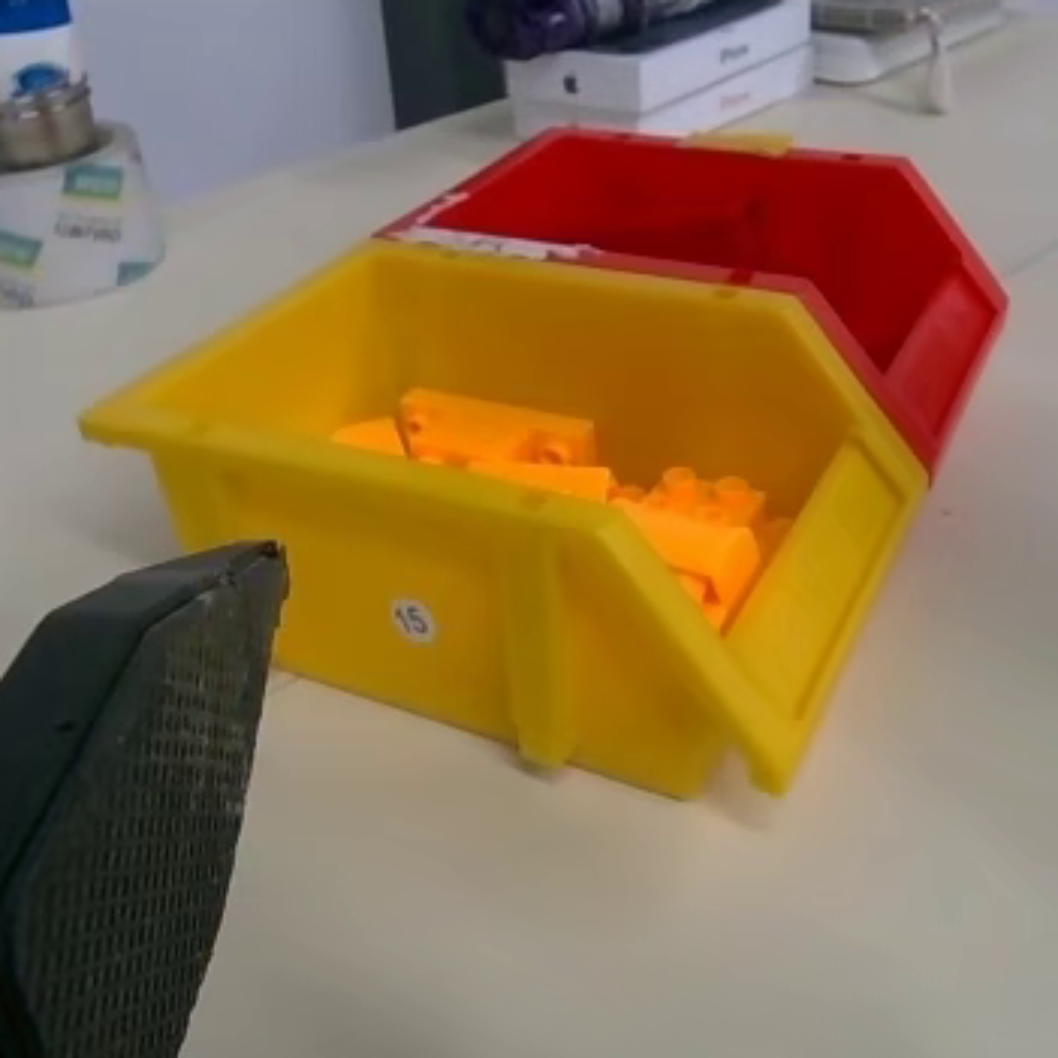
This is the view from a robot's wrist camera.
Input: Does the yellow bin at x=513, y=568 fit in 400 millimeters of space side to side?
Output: Yes
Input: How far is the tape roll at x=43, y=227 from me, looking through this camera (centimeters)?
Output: 51.6 centimeters.
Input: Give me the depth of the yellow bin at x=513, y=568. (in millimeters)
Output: 240 millimeters, roughly.
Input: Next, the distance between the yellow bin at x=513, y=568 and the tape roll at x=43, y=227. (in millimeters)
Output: ~376 millimeters
